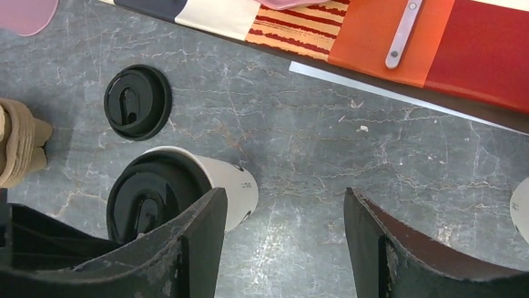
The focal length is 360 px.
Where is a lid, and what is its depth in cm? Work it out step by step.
Position in the image: (138, 95)
Edges: (137, 65), (137, 140)
Apparent span = 140 - 65 = 75 px
Physical span ≈ 8.8 cm
Depth = focal length * physical span / apparent span = 360 * 8.8 / 75 = 42.2 cm
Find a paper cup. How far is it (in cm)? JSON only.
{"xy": [239, 184], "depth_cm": 31.8}
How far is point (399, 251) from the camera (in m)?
0.082
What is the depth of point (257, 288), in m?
0.362
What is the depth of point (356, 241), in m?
0.124
